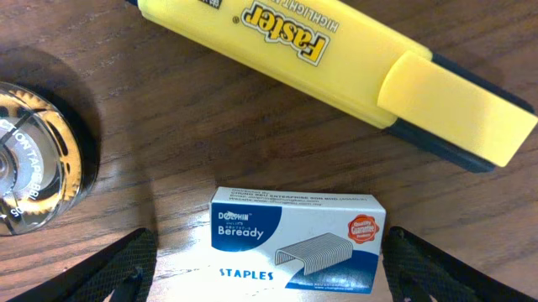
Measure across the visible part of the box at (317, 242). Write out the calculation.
True size: about 5.0 cm
Endpoints: (211, 237), (380, 246)
Size in the image = sqrt((380 - 211)^2 + (246 - 237)^2) = 169 px
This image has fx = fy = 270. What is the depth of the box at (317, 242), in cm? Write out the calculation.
Depth = focal length * true size / size in the image = 270 * 5.0 / 169 = 8.0 cm
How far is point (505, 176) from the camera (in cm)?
9.1
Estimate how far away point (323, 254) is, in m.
0.082
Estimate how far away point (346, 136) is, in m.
0.089
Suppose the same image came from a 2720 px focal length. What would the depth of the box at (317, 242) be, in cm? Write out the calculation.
Depth = focal length * true size / size in the image = 2720 * 5.0 / 169 = 80.5 cm
